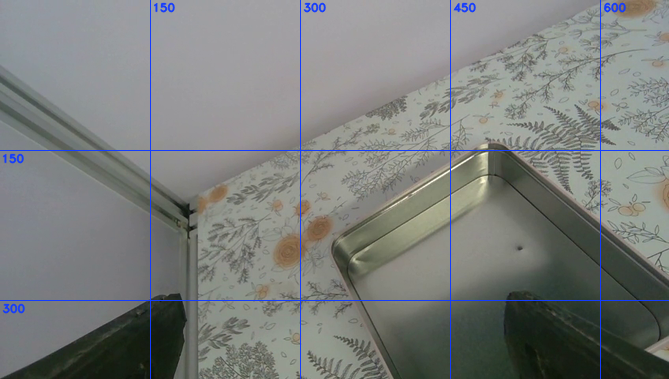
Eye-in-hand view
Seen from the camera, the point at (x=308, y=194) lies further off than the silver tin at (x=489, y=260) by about 5 inches.
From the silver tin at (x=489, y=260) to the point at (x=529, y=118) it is 7 inches.
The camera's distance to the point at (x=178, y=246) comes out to 19 inches.
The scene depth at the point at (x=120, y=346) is 3 inches.
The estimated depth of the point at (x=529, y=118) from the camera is 14 inches.
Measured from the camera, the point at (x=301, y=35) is 15 inches away.
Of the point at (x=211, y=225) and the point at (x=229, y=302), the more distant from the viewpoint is the point at (x=211, y=225).
